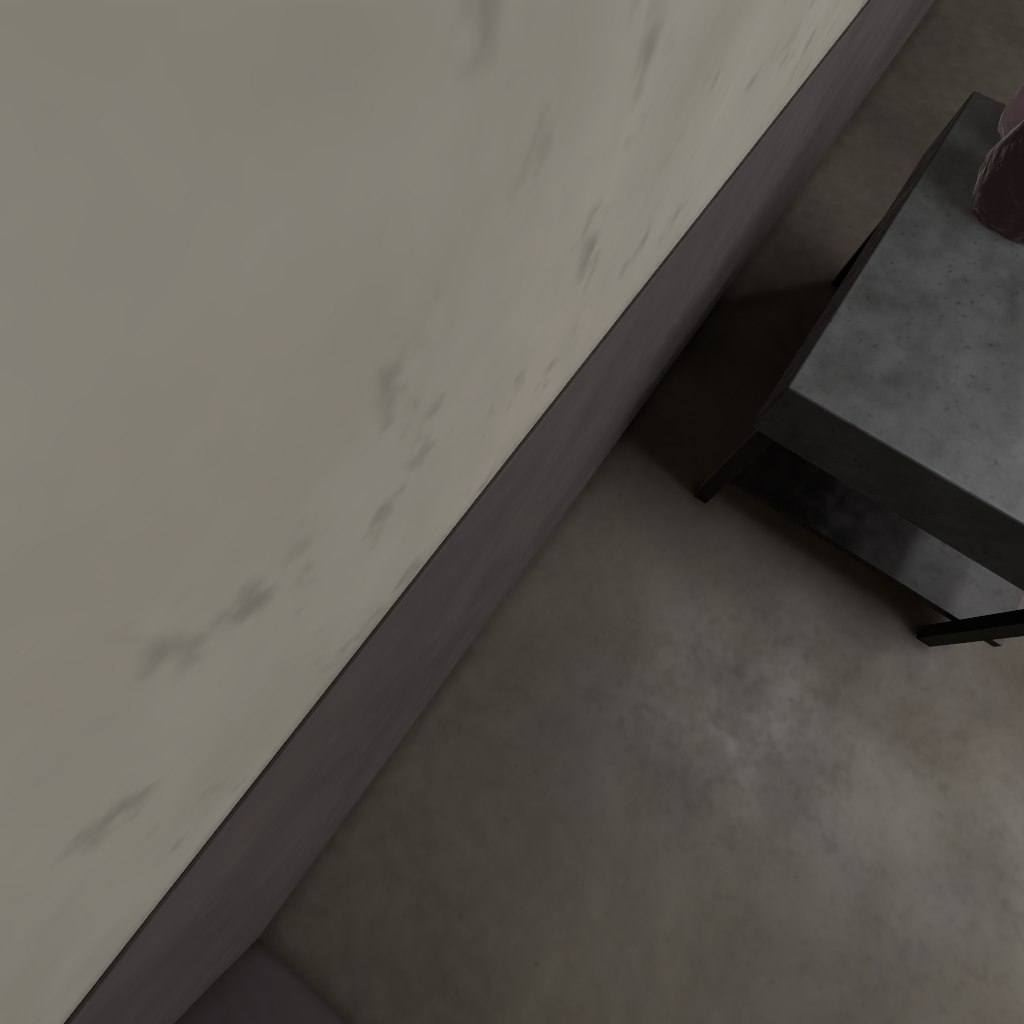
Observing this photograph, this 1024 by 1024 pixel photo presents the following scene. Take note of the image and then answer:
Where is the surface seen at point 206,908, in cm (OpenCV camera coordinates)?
(-33.2, 43.1, 60.2)

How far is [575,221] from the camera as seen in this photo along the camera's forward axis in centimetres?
36.9

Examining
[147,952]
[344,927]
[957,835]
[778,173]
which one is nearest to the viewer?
[147,952]

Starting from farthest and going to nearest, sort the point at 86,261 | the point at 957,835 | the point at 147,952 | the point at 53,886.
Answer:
the point at 957,835 > the point at 147,952 > the point at 53,886 > the point at 86,261

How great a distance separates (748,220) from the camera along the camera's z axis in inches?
46.18

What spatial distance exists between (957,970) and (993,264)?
1511mm

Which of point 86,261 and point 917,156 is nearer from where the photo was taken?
point 86,261

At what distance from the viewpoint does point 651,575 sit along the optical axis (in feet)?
4.863

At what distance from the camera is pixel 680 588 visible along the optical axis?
1.473 metres

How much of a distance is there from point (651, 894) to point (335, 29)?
152.6 cm

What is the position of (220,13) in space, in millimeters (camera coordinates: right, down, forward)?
(-64, -110, 122)

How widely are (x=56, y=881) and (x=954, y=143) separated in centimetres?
182.8

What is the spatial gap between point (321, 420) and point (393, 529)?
17.8 centimetres

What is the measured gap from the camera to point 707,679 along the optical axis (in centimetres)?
140.1

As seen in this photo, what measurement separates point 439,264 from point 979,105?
1.691 meters

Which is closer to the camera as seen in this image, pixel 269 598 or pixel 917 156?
pixel 269 598

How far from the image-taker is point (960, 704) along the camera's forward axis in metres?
1.399

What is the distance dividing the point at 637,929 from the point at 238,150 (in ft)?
5.014

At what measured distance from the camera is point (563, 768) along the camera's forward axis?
1.327 meters

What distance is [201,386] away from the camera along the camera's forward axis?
0.588 feet

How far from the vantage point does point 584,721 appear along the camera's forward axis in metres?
1.362

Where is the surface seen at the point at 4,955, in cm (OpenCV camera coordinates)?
(-26.5, 23.2, 29.0)
